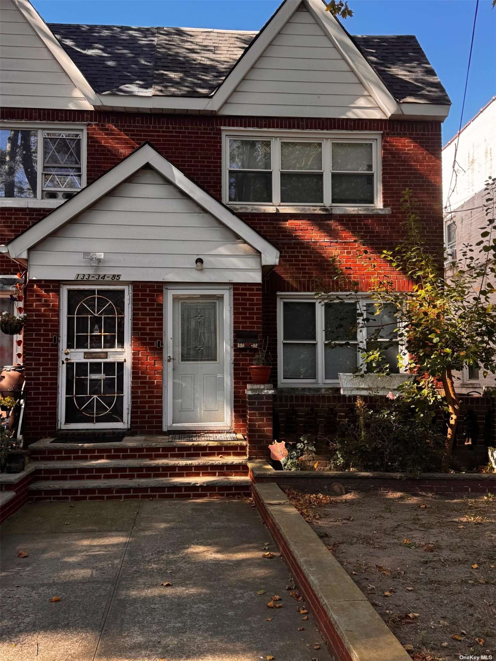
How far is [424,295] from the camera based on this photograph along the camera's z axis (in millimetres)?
7176

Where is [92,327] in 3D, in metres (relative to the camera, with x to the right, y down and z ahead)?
(-2.40, -0.05, 8.45)

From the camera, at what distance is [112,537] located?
562 cm

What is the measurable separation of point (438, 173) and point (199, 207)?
4.73 metres

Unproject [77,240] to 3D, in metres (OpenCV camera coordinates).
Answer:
(-2.58, -1.37, 8.27)

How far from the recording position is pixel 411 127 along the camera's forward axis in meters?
10.2

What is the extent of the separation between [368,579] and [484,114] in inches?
640

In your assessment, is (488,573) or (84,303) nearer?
(488,573)

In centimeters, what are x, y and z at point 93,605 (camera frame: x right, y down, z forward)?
(-115, 205, 406)

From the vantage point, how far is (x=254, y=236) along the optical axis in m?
8.27

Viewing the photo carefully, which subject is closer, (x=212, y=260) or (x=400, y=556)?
(x=400, y=556)

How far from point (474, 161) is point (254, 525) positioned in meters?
15.0

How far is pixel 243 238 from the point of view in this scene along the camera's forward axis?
827cm

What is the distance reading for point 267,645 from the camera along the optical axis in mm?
3510

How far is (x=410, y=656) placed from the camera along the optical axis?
9.68ft

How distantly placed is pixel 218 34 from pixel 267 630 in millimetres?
11346

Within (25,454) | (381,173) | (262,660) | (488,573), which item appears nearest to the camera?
(262,660)

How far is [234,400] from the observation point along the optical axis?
8.54 meters

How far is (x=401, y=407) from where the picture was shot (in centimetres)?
780

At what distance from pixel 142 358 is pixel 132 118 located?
443 cm

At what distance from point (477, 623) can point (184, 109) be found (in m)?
8.79

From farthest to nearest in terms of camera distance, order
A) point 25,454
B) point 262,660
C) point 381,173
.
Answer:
point 381,173 > point 25,454 > point 262,660
